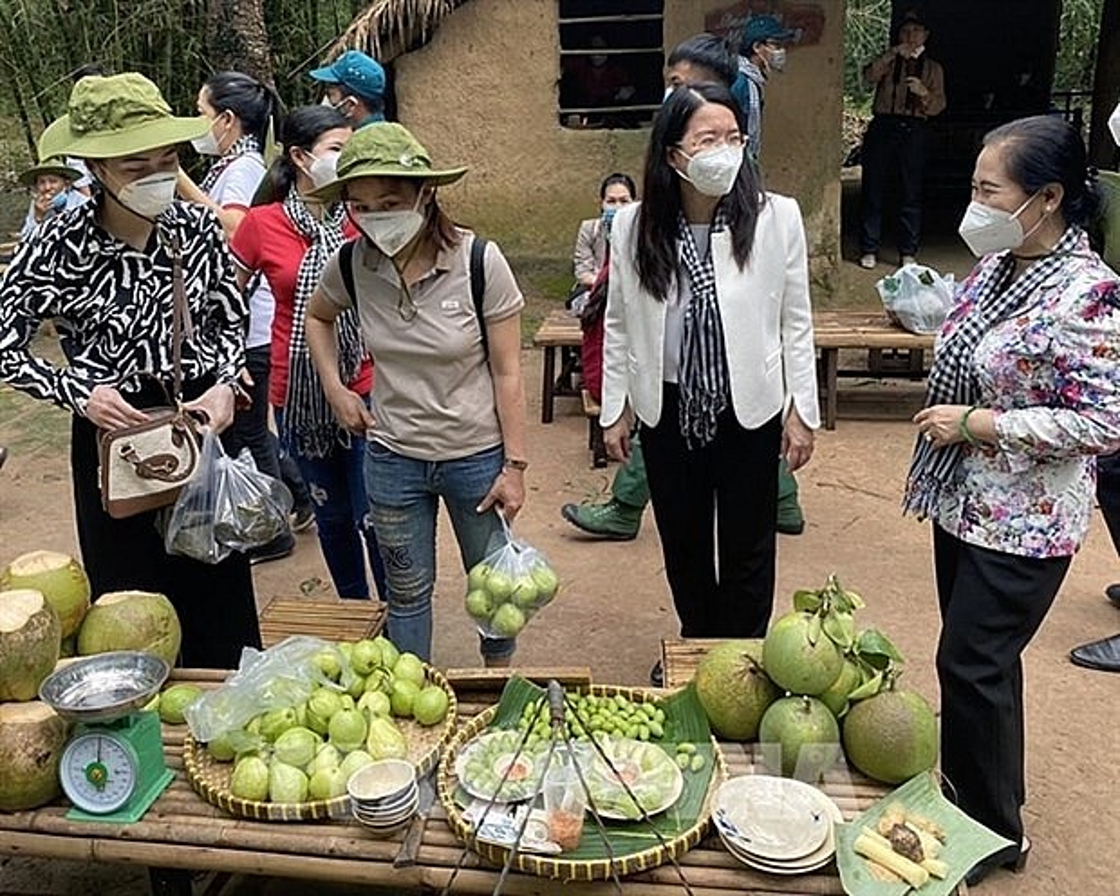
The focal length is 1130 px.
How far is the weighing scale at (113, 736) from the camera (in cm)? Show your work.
Opposite edges: (106, 652), (106, 821)
Physical size: about 31.5 cm
Apparent size = 821 - 652 = 169 px
Depth = focal length * physical size / apparent size = 1130 * 31.5 / 169 = 210.6 cm
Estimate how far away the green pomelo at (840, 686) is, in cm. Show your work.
Opposite edges: (857, 666), (829, 709)
Physical size: about 10.4 cm
Apparent size = sqrt((857 - 829)^2 + (709 - 666)^2) = 51 px
Depth = focal length * physical size / apparent size = 1130 * 10.4 / 51 = 230.4 cm
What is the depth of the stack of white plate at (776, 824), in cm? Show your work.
Opposite edges: (711, 818), (842, 818)
Physical size: about 23.2 cm
Apparent size = 842 - 711 = 131 px
Depth = focal length * physical size / apparent size = 1130 * 23.2 / 131 = 200.1 cm
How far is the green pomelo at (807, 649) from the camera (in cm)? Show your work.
Opposite edges: (802, 612), (802, 695)
Physical size: about 16.3 cm
Apparent size = 695 - 612 = 83 px
Depth = focal length * physical size / apparent size = 1130 * 16.3 / 83 = 221.9 cm
